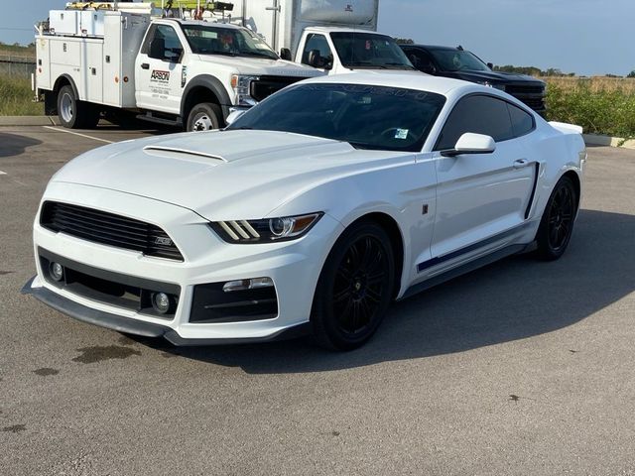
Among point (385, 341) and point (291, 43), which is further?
point (291, 43)

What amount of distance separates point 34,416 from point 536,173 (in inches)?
174

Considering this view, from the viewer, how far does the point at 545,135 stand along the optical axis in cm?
686

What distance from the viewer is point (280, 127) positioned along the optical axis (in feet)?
18.9

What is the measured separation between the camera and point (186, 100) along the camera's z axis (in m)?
12.9

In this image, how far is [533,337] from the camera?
16.9 ft

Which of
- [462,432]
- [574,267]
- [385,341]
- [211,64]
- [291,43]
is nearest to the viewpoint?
[462,432]

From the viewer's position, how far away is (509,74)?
17.6 metres

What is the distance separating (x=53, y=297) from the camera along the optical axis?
4477 millimetres

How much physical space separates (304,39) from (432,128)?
10.0 metres

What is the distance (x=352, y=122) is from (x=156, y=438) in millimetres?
2811

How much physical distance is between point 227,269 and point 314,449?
1.01m

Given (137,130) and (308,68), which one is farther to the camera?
(137,130)

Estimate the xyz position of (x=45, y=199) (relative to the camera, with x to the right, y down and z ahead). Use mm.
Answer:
(-1580, -222, 4625)

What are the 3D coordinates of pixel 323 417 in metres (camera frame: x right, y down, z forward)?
(0.03, 0.87, 3.85)

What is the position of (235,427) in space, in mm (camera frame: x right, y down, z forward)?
(-380, 883, 3705)

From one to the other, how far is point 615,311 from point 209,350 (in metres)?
3.03

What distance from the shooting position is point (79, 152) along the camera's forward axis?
1255 centimetres

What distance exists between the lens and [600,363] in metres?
4.77

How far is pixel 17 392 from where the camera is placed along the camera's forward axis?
3945 mm

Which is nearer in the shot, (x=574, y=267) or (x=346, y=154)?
(x=346, y=154)

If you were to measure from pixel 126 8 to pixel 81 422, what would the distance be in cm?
1478

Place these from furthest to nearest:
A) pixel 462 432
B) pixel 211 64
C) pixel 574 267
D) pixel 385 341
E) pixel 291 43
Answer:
1. pixel 291 43
2. pixel 211 64
3. pixel 574 267
4. pixel 385 341
5. pixel 462 432
